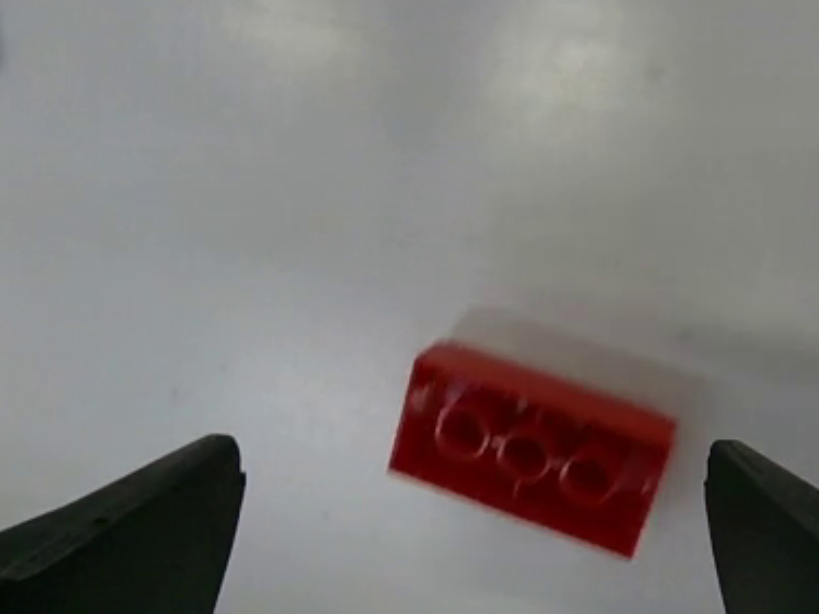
Depth reading at the red brick at column 534, row 447?
[a] 20 cm
[b] 39 cm
a
Is the red brick at column 534, row 447's width under 1.8 cm?
[a] Yes
[b] No
b
The red brick at column 534, row 447 length?
[a] 6 cm
[b] 3 cm
[c] 4 cm
[d] 2 cm
a
